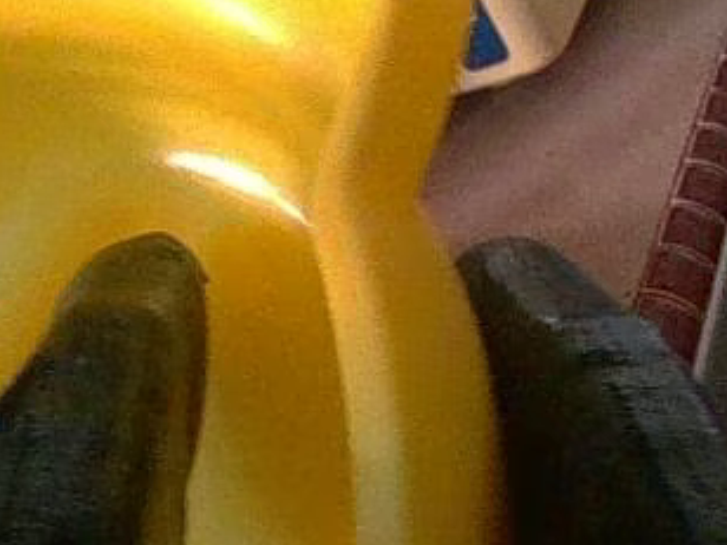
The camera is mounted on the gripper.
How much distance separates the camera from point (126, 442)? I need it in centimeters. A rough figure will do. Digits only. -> 6
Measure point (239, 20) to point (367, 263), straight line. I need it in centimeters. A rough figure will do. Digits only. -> 6
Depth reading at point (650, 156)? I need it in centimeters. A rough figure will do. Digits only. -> 32
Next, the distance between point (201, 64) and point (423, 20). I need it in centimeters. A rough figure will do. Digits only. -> 5
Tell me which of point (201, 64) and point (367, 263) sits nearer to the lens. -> point (367, 263)
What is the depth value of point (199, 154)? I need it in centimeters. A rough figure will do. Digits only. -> 13
